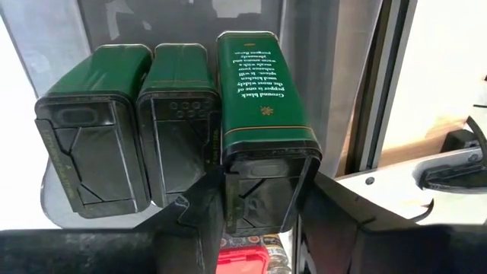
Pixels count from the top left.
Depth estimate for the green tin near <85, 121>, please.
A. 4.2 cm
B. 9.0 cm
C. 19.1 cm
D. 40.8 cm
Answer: B
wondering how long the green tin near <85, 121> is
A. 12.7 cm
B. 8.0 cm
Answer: B
